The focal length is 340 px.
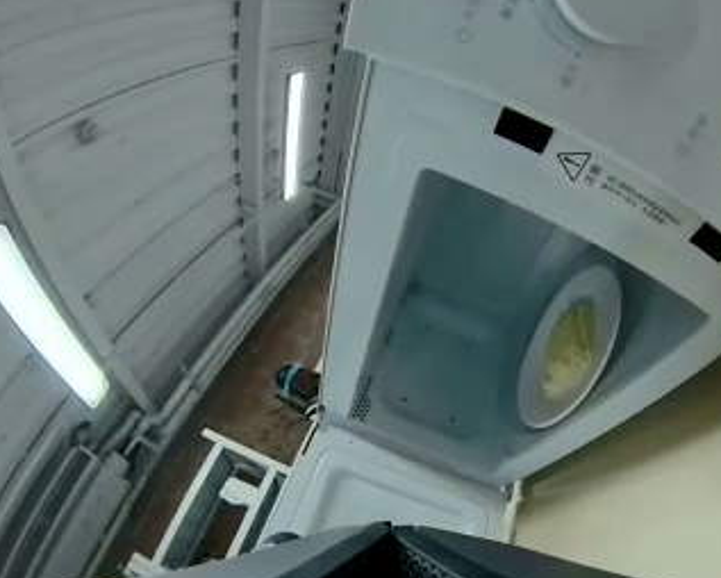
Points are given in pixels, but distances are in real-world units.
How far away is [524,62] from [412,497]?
1.229ft

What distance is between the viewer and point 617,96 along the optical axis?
0.09 metres

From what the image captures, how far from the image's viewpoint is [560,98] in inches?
3.86

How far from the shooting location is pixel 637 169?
3.81 inches

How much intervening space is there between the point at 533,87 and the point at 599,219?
0.250ft

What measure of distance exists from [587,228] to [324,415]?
0.32m

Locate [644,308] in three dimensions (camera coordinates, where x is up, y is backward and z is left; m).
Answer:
(-0.007, -0.213, -0.215)

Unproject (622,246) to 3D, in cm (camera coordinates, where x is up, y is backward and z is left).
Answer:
(2.5, -14.2, -12.6)

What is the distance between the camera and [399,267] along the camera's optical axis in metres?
0.23

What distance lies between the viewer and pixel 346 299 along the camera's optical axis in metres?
0.25

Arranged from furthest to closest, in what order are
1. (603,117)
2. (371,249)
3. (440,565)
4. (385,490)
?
(385,490) → (371,249) → (603,117) → (440,565)

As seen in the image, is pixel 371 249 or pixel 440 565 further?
pixel 371 249

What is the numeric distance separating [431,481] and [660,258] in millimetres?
314

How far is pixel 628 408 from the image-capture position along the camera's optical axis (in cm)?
20.6

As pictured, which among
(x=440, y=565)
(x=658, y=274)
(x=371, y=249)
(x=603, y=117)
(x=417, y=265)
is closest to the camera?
(x=440, y=565)

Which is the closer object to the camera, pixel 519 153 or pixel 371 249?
pixel 519 153

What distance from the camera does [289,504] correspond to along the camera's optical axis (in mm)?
307

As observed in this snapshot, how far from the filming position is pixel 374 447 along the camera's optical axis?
354mm

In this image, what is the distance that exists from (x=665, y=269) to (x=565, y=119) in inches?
4.02

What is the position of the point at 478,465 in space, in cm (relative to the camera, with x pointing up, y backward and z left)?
(-19.6, -33.8, -13.2)

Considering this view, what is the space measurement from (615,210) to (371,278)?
0.14 meters

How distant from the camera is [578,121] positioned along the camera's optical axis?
0.325 ft

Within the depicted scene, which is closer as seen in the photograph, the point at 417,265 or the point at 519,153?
the point at 519,153
